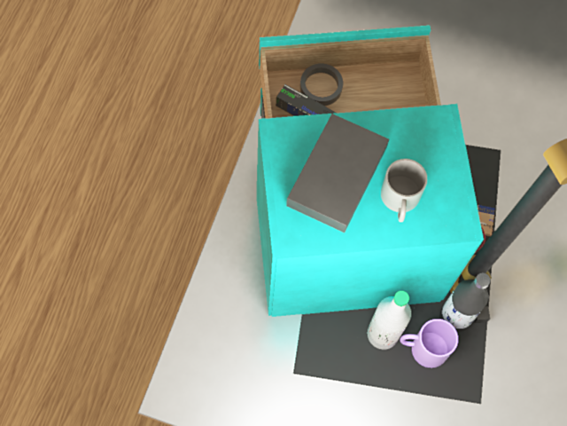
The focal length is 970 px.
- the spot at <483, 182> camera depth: 2.49 m
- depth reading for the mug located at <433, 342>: 2.33 m
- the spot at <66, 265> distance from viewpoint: 3.14 m
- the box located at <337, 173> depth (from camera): 1.97 m
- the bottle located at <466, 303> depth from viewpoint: 2.16 m
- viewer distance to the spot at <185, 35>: 3.47 m
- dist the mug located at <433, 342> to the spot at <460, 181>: 0.49 m
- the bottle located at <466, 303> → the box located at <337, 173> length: 0.45 m
